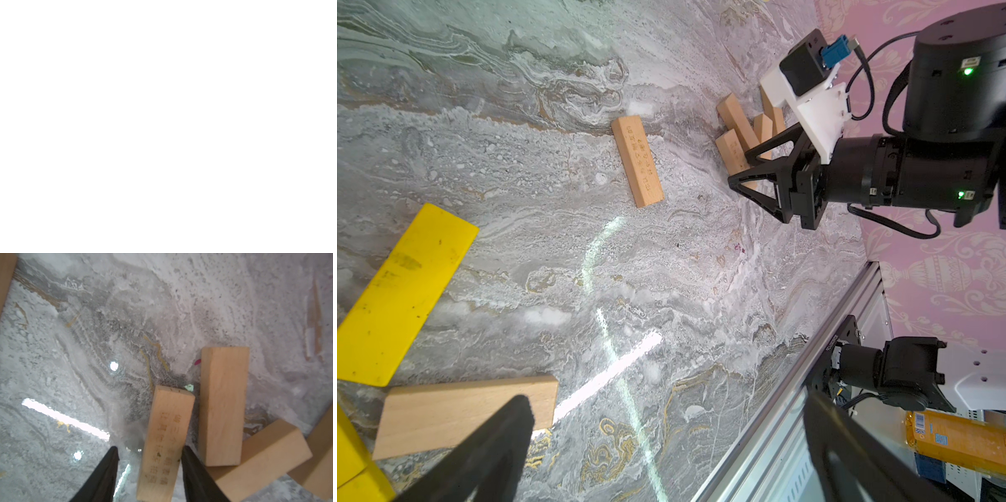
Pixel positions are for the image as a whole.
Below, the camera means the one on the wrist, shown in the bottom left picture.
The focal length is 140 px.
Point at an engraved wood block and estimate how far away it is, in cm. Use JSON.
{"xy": [164, 442], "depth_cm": 9.0}
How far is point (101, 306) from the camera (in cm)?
9.4
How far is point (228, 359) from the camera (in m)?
0.086
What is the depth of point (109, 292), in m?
0.092
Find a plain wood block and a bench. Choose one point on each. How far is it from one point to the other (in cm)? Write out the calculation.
Plain wood block: pixel (223, 404), depth ~ 9.0 cm
Bench: pixel (56, 339), depth ~ 9.5 cm
Difference across the image ~ 11.7 cm
Depth difference = 9.5 - 9.0 = 0.5 cm
Straight-line distance = sqrt(difference across the image**2 + depth difference**2) = sqrt(11.7**2 + 0.5**2) = 11.7 cm
